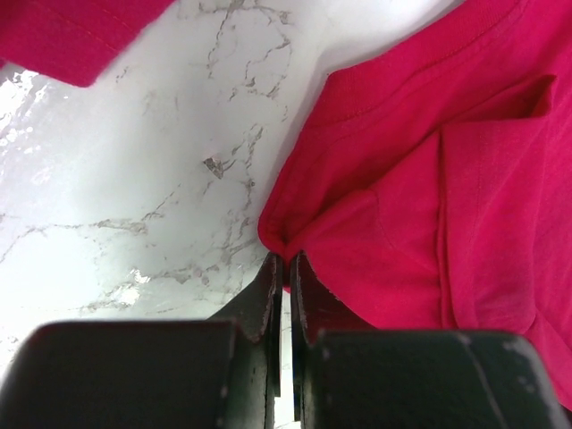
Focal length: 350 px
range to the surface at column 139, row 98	106 millimetres
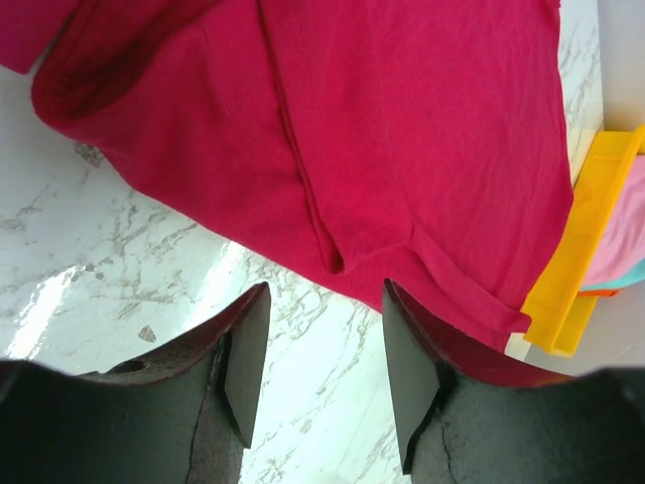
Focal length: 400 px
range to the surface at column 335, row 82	208 millimetres
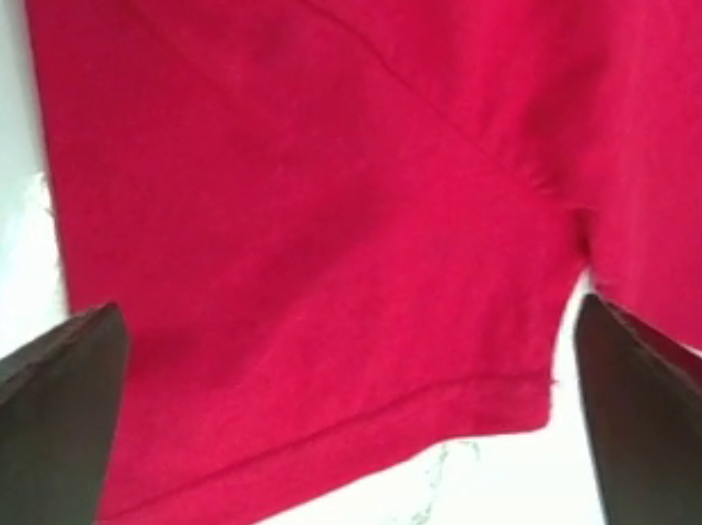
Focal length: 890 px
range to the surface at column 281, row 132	232 millimetres
